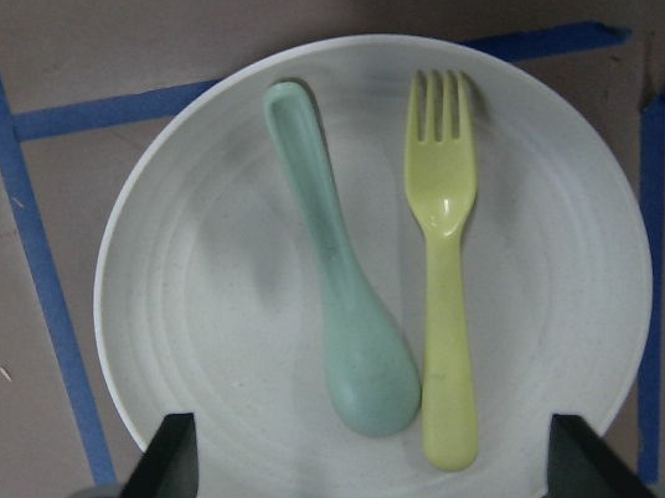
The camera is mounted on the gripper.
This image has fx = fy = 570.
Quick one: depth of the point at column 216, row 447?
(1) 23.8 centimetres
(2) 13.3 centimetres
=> 1
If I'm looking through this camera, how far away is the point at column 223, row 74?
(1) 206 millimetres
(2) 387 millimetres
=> 1
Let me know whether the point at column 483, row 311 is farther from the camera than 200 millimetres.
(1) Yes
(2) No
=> 1
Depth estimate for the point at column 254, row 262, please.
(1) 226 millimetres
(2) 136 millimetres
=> 1
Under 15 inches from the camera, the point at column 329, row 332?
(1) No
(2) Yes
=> 2
